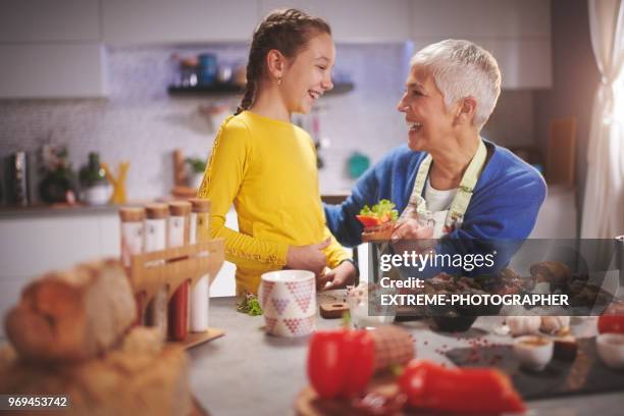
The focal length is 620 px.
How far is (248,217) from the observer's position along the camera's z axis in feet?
6.02

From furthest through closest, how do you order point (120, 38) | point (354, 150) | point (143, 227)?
1. point (354, 150)
2. point (120, 38)
3. point (143, 227)

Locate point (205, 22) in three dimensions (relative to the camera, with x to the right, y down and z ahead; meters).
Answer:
(-0.68, -1.19, 3.95)

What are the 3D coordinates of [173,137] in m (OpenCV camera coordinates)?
(-1.00, -0.51, 4.45)

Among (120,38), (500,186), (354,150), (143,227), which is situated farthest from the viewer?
(354,150)

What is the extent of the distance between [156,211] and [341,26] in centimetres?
323

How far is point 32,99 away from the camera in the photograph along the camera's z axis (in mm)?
4207

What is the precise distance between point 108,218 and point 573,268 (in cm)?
299

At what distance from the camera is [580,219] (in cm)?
414

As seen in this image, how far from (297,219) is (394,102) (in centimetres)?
297

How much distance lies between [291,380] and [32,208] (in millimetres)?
3294

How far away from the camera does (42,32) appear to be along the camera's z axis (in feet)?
12.7

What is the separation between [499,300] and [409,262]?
1.52 ft

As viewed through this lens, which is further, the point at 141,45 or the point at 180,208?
the point at 141,45

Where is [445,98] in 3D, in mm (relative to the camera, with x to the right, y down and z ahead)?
(401, -330, 1854)

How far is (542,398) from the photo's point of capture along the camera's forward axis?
0.93 meters

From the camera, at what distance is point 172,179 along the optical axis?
14.7 feet

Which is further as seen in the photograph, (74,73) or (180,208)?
(74,73)

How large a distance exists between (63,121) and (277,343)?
3678 millimetres

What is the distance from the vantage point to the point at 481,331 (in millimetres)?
1234

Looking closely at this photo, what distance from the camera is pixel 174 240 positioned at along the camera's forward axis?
3.79ft

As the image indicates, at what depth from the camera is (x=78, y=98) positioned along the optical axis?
4.04 metres
